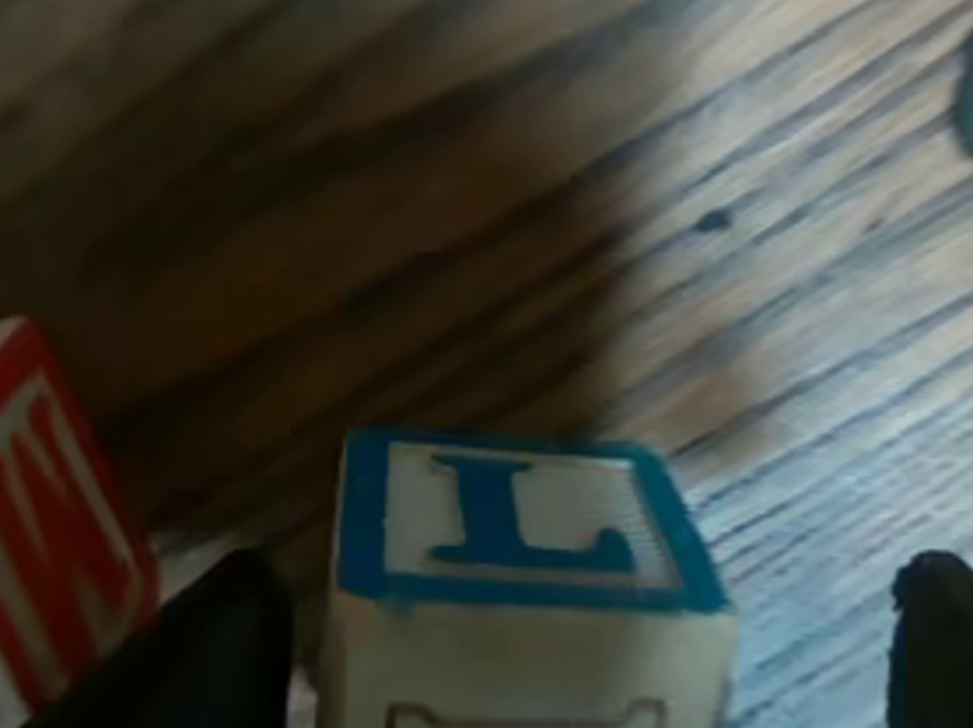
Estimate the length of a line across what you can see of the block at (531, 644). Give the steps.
Real size ≈ 2.9 cm
Edges: (326, 633), (728, 656)
Apparent size = sqrt((728 - 326)^2 + (656 - 633)^2) = 403 px
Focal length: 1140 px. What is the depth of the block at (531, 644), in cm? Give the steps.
Depth = focal length * real size / apparent size = 1140 * 2.9 / 403 = 8.2 cm
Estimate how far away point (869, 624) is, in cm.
12.0
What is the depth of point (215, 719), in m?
0.078
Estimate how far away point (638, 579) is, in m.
0.086
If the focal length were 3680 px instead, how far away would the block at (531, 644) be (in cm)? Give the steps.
Depth = focal length * real size / apparent size = 3680 * 2.9 / 403 = 26.5 cm
